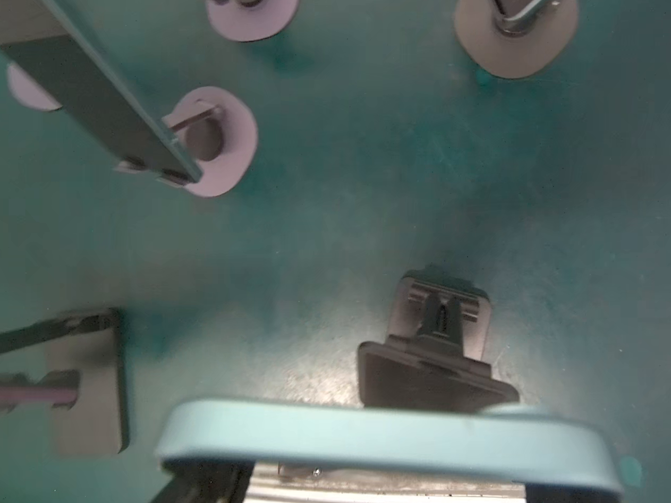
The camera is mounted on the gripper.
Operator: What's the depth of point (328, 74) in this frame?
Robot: 0.290 m
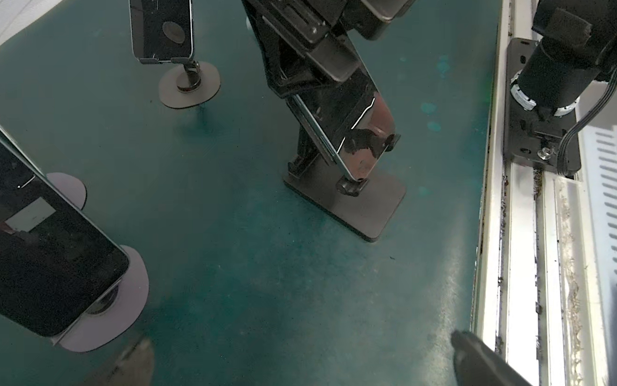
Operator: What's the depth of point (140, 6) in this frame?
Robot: 0.335 m
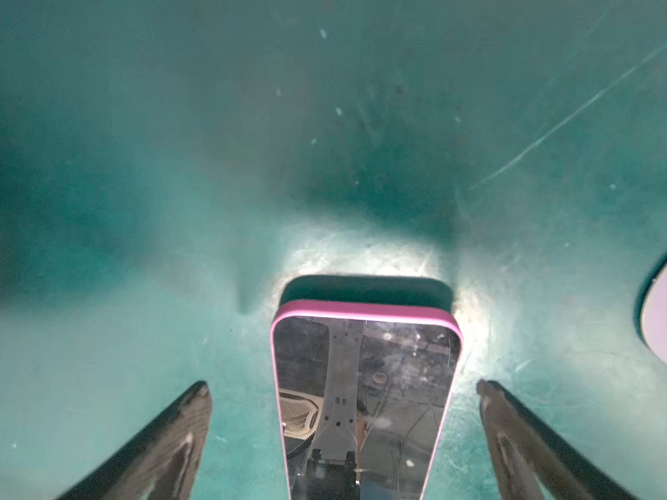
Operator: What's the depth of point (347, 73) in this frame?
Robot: 0.075 m
